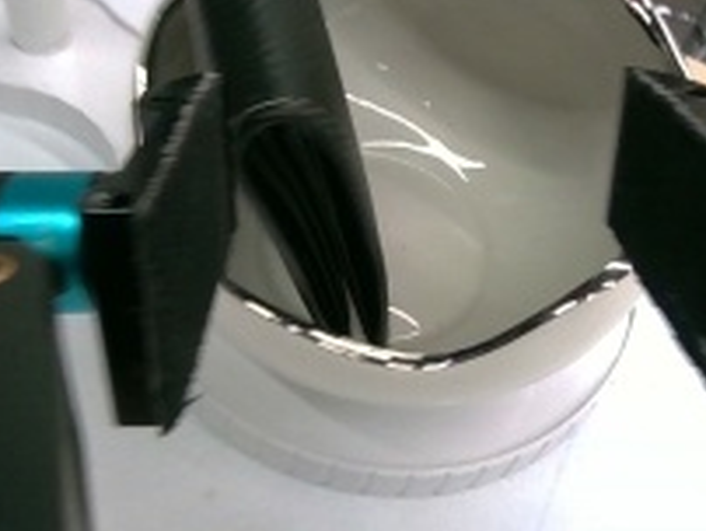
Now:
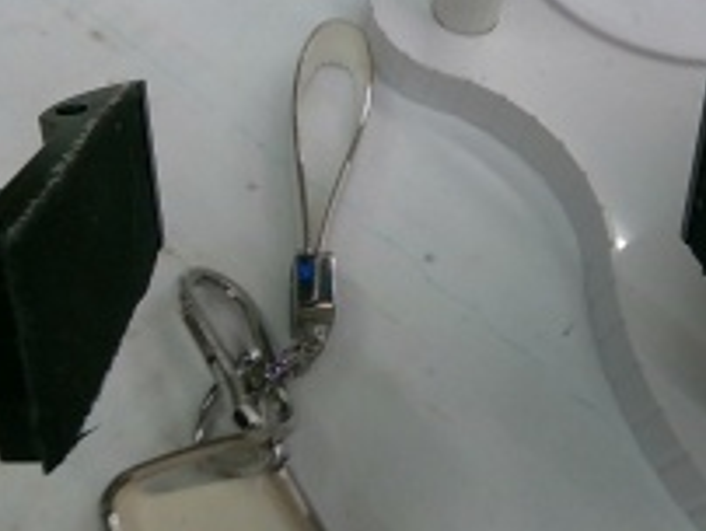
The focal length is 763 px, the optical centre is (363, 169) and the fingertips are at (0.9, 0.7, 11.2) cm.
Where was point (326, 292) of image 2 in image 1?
out of view
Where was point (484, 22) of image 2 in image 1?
[47, 41]
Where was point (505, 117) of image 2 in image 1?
[64, 114]
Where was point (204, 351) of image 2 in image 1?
out of view
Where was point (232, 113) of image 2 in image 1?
out of view
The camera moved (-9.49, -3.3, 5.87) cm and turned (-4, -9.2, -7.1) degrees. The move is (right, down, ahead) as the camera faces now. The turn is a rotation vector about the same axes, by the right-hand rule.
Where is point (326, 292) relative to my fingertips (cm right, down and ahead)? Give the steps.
Match in image 1: out of view, so can't triangulate
Depth ≈ 16.6 cm
Right of the camera = (x - centre x) * depth / focal length = (326 - 363) * 16.6 / 763 = -0.8 cm
Down from the camera = (y - centre y) * depth / focal length = (292 - 169) * 16.6 / 763 = 2.7 cm
From the fingertips = (right, down, depth) - fingertips = (-0.8, 2.7, 16.6) - (0.9, 0.7, 11.2) = (-1.7, 2.0, 5.4) cm
Would closing now pinch that exact spot? no
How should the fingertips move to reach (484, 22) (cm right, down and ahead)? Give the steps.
Match in image 1: (47, 41)
Lens distortion: small
With the camera's turn undone = (47, 41) rotated by (4, 9.2, 7.1) degrees = (199, -36)
Disparity in x = 199 - 484 = -285 px
Pixels from centre = 199 - 363 = -164 px
Depth = (focal length * move right - pixels from centre * move ahead) / disparity = (763 * (-9.49) - (-164) * 5.87) / (-285) = (-7240.87 - (-962.68)) / (-285) = -6278.19 / (-285) = 22.0 cm
Right of the camera = (x - centre x) * depth / focal length = (484 - 363) * 22.0 / 763 = 3.5 cm
Down from the camera = (y - centre y) * depth / focal length = (22 - 169) * 22.0 / 763 = -4.2 cm
From the fingertips = (right, down, depth) - fingertips = (3.5, -4.2, 22.0) - (0.9, 0.7, 11.2) = (2.6, -4.9, 10.8) cm
Would closing now pinch that exact spot? no
